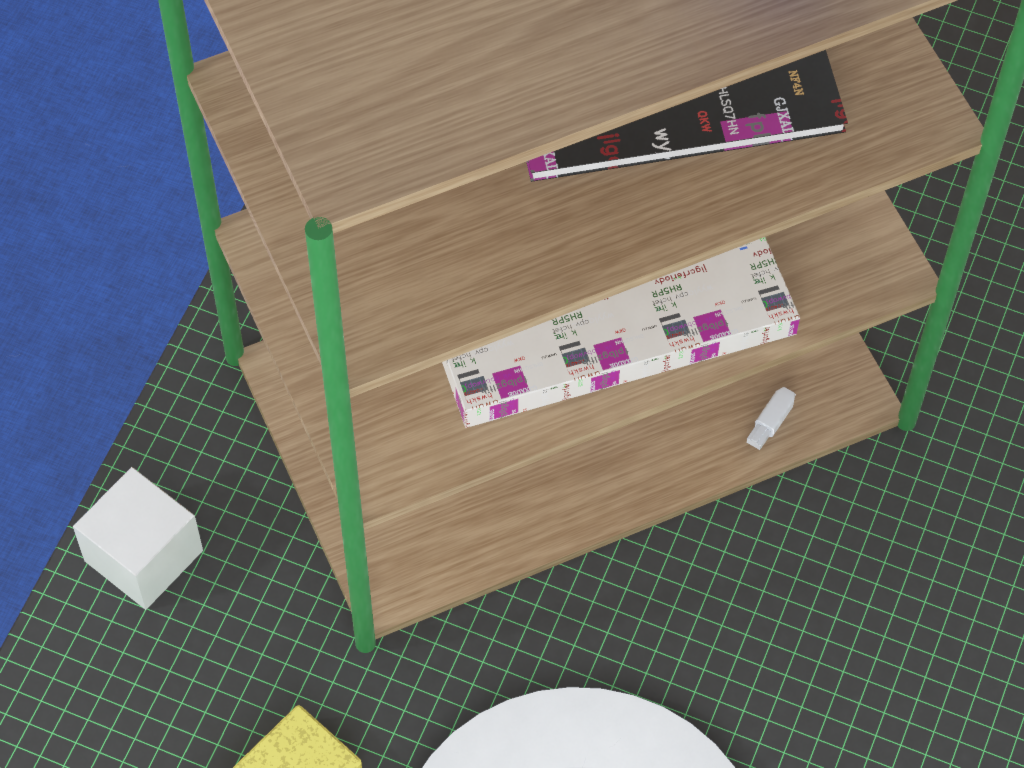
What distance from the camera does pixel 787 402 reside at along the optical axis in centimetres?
189.5

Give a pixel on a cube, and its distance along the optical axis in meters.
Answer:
(138, 538), 1.800 meters

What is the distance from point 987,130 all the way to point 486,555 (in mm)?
503

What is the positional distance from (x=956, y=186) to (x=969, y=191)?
39.3cm

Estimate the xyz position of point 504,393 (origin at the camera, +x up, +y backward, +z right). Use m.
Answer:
(-0.006, -1.679, -0.005)

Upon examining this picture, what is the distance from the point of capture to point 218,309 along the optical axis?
1.864 meters

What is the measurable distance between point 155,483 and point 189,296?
105.5 cm

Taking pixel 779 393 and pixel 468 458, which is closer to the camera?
pixel 468 458

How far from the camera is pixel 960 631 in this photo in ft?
6.023

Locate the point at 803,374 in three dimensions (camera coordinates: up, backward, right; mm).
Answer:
(7, -1923, 218)

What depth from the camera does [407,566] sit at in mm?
1846

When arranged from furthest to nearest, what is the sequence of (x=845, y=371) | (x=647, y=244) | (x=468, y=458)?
1. (x=845, y=371)
2. (x=468, y=458)
3. (x=647, y=244)

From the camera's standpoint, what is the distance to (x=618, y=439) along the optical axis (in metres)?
1.896

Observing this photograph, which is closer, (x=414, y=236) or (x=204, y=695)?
(x=414, y=236)

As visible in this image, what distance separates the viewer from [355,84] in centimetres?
138.1

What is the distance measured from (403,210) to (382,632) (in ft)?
1.275

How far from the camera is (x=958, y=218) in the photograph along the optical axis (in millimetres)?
1661

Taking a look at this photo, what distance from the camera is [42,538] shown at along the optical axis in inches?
109.37
